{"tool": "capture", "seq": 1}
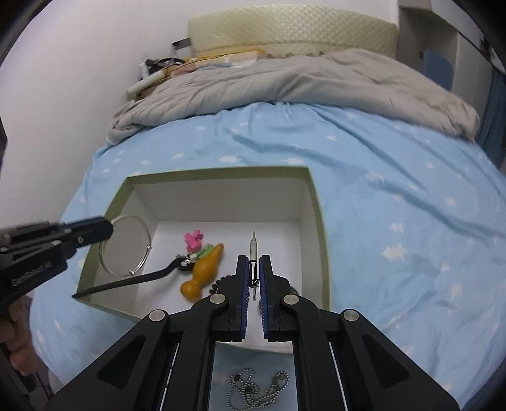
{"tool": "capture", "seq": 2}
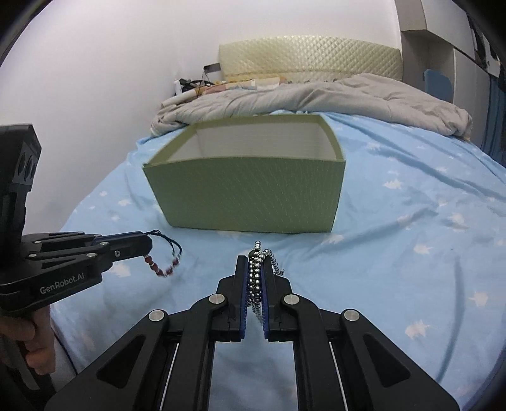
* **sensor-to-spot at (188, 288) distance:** 20.6 centimeters
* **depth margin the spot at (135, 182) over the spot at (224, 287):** 33.6 centimeters
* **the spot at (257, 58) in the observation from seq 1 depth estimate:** 96.6 centimeters
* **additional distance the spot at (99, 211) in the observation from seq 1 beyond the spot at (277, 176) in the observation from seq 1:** 14.4 centimeters
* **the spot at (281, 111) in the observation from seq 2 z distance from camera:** 66.7 centimeters
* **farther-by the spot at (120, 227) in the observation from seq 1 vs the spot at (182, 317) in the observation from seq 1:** 14.8 centimeters
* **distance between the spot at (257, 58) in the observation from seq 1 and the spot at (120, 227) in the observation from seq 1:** 127.2 centimeters
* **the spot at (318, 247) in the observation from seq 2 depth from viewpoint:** 22.2 centimeters
